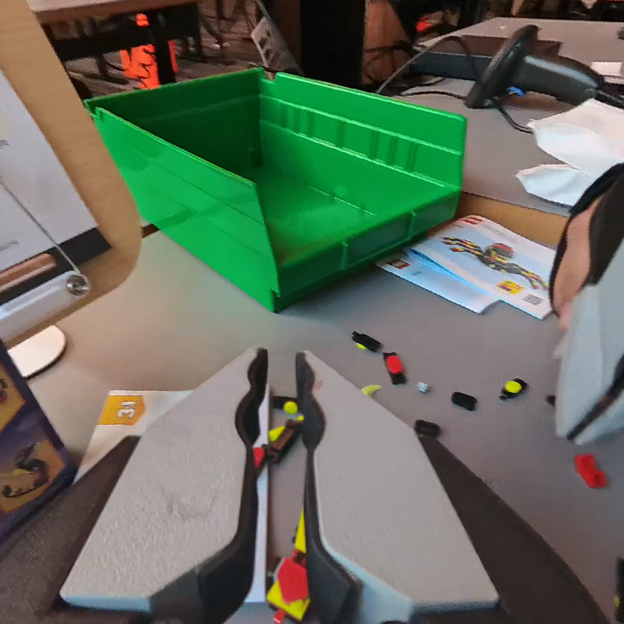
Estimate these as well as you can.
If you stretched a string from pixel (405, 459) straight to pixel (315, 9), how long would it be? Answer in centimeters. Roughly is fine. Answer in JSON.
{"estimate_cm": 84}
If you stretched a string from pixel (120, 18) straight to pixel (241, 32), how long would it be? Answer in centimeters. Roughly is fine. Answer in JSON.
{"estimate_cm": 410}
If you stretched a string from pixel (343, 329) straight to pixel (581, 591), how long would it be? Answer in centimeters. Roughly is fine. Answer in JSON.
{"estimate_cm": 28}
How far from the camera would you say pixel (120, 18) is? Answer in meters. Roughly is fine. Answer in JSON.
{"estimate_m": 1.76}
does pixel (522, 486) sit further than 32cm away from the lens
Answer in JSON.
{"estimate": false}
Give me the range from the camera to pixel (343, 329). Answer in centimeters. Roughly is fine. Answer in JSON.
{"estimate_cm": 34}
